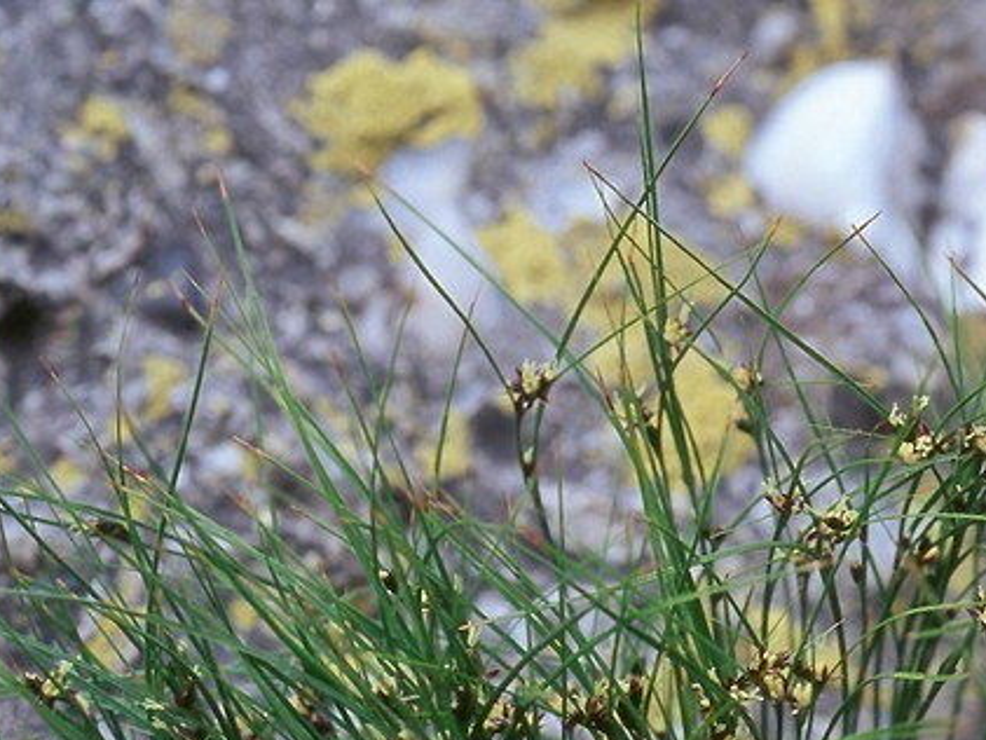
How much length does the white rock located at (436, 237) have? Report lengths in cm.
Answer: approximately 3.4 cm
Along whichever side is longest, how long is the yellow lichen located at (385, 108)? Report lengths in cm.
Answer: approximately 3.1 cm
